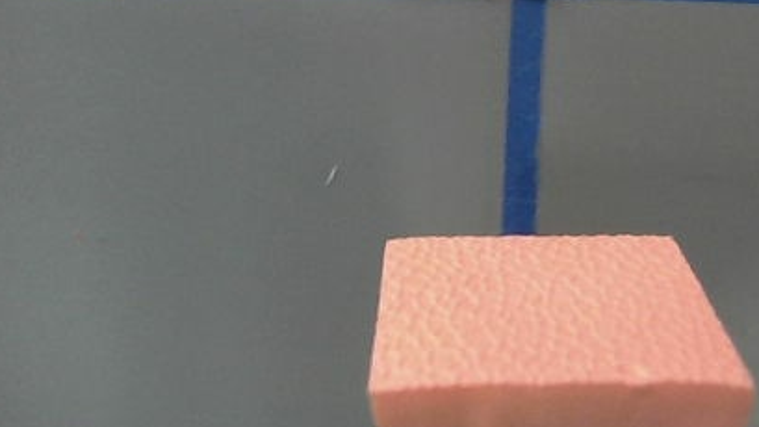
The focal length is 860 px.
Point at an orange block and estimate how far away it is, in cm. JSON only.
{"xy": [561, 385], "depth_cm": 13.6}
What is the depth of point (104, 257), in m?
0.25
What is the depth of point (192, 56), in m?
0.25
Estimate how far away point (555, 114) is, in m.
0.25
